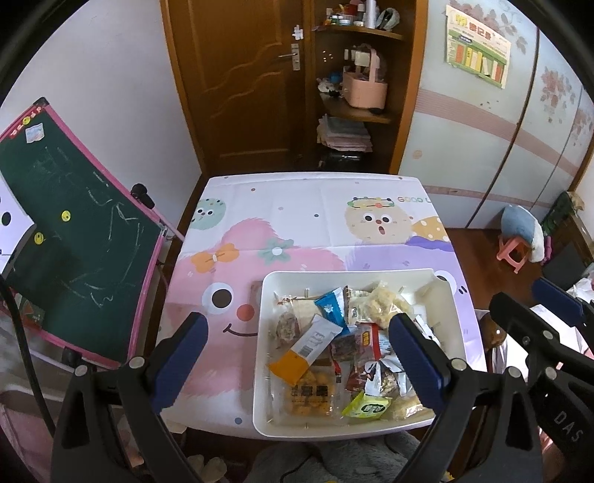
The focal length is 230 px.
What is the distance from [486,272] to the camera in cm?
117.1

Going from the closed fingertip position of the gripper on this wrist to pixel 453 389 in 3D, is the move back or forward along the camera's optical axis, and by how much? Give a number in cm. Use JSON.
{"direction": "back", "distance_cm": 8.0}

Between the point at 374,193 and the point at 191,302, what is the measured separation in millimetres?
525

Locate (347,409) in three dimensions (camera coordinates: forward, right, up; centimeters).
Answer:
(26.8, 7.5, -22.7)

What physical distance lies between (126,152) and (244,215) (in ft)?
2.659

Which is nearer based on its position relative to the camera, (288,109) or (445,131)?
(445,131)

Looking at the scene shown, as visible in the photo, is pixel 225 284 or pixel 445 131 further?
pixel 445 131

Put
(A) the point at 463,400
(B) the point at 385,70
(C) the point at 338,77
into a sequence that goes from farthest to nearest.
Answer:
(C) the point at 338,77 → (B) the point at 385,70 → (A) the point at 463,400

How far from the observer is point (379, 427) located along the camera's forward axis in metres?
0.228

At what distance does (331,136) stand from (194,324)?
128.5cm

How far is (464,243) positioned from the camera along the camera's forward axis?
1.311m

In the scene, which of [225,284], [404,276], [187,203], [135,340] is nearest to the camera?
[404,276]

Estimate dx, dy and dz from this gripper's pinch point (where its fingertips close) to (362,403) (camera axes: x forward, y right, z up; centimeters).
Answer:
(12.9, 9.4, -17.7)

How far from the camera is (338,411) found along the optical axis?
27.7 centimetres

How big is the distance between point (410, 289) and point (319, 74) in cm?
138.2

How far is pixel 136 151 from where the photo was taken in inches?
34.02

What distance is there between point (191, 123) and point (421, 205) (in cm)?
157.4

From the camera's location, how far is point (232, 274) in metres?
0.456

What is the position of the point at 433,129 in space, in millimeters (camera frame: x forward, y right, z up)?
(801, 640, 569)

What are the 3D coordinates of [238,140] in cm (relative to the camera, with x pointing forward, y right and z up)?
(151.6, -41.9, 82.2)

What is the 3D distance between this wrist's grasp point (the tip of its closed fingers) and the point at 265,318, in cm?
21.5

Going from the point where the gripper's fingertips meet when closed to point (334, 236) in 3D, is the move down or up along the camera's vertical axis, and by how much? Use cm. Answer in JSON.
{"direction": "up", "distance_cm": 7.0}

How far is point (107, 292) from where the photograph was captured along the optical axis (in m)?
0.457

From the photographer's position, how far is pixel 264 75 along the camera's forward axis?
1.118 meters

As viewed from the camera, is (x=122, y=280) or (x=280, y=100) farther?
(x=280, y=100)

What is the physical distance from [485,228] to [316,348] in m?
1.842

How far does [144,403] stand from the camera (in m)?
0.047
